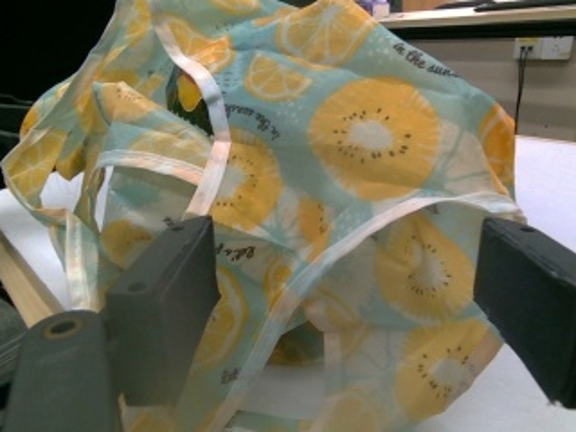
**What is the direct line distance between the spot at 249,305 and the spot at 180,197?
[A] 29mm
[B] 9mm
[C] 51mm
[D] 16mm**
C

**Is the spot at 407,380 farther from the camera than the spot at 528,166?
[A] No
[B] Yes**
A

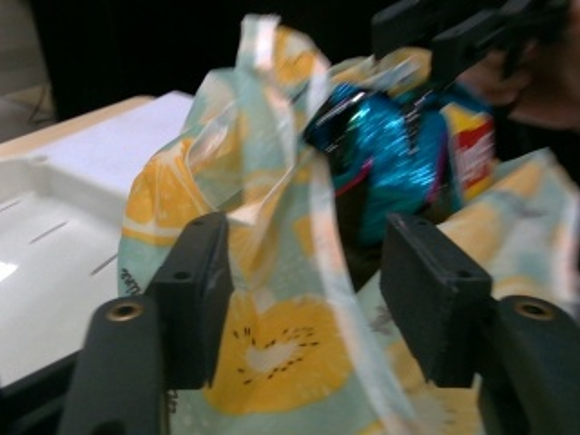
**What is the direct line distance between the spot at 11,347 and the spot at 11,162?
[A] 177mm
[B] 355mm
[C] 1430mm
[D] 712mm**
A

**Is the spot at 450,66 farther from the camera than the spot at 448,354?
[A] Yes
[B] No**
A

